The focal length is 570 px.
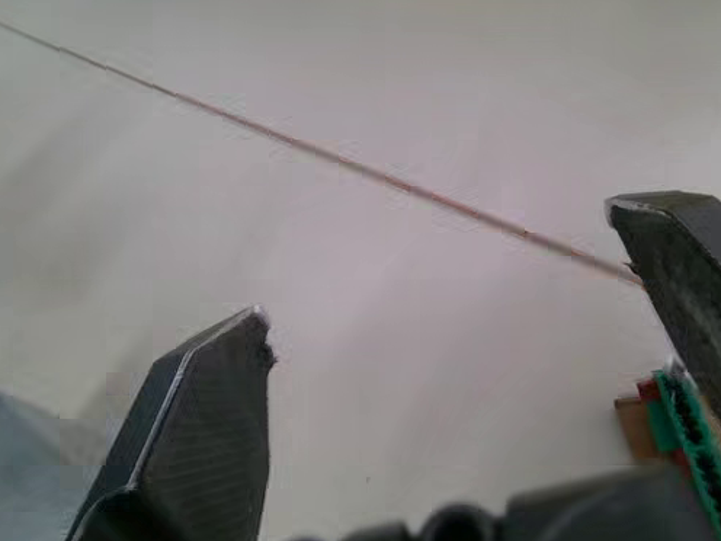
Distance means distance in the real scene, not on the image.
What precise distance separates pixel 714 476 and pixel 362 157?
16.2 centimetres

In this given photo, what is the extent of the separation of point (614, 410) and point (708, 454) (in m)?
0.026

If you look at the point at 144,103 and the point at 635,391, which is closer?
the point at 635,391

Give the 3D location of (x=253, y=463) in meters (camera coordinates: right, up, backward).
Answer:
(-0.016, -0.029, -0.088)

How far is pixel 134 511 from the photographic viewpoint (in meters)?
0.065

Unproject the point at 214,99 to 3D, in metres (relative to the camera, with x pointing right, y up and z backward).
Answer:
(-0.077, 0.090, -0.299)

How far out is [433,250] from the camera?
19.9 centimetres

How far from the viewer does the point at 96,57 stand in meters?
0.360

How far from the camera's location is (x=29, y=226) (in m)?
0.301

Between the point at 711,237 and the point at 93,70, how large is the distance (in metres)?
0.386

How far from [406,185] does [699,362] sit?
15.1cm

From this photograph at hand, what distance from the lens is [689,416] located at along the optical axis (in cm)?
13.9

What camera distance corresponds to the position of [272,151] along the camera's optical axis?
0.848 feet

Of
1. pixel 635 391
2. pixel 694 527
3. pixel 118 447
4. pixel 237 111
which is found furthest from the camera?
pixel 237 111

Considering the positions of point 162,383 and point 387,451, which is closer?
point 162,383

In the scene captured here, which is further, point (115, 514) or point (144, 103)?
point (144, 103)

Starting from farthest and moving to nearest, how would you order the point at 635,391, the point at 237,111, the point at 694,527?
the point at 237,111, the point at 635,391, the point at 694,527

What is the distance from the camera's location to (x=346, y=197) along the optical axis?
225 mm

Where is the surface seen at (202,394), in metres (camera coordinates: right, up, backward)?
(-0.022, -0.017, -0.081)

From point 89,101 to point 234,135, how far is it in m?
0.132

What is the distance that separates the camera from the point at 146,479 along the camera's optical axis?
66 millimetres

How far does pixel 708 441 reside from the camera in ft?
0.444

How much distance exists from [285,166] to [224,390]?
175 millimetres
